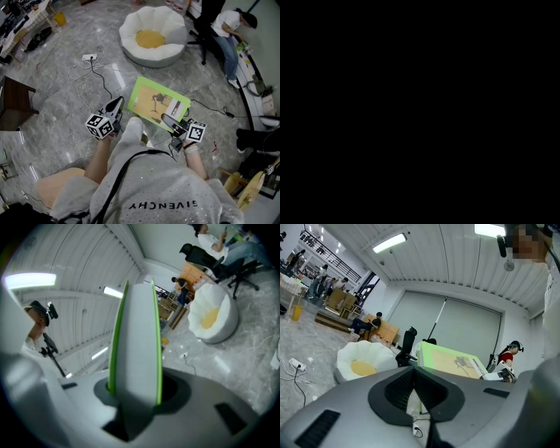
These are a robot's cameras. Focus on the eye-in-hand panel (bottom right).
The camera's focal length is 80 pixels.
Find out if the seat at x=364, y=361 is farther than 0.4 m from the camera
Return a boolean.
True
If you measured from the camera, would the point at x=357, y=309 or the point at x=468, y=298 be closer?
point at x=468, y=298
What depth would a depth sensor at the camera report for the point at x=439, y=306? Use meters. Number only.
2.2
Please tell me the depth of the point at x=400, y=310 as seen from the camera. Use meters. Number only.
2.5
